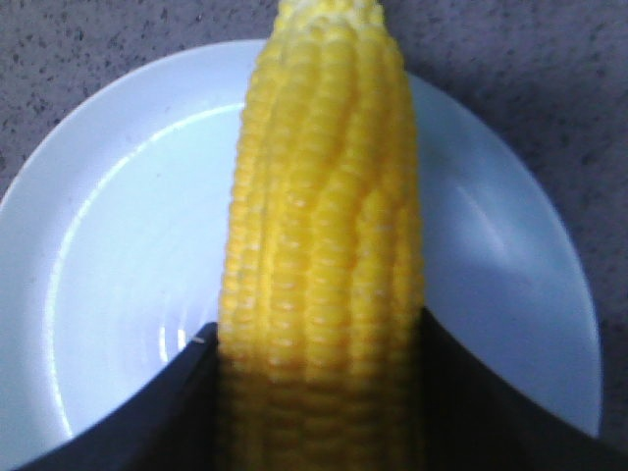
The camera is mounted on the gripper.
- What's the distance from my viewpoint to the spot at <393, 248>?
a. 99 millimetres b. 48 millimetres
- a. 99 millimetres
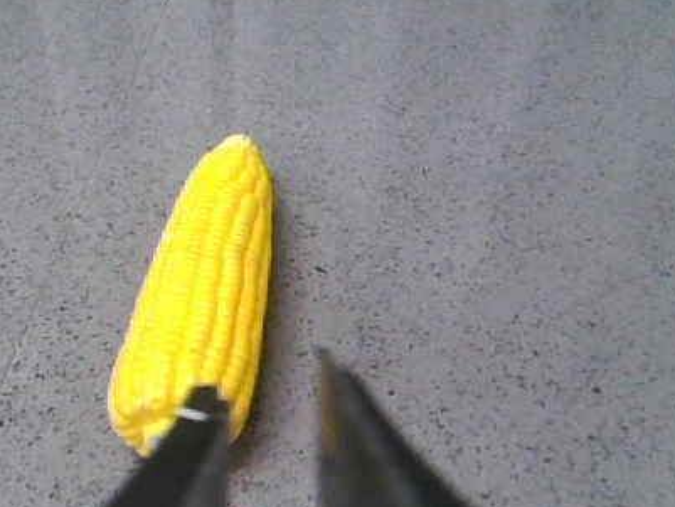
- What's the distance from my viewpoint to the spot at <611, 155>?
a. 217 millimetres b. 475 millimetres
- b. 475 millimetres
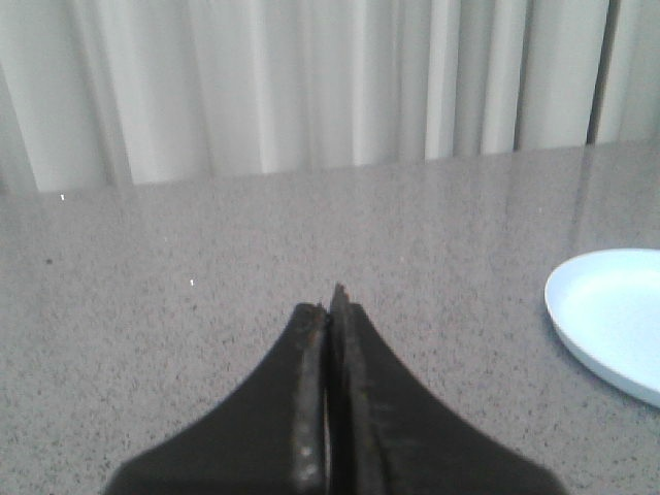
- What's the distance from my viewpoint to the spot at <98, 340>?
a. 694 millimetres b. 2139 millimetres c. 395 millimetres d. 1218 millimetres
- c. 395 millimetres
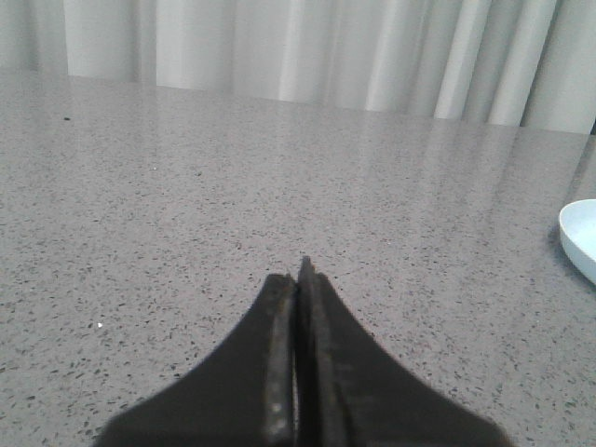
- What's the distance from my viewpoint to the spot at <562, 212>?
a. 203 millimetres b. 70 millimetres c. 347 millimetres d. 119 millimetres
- c. 347 millimetres
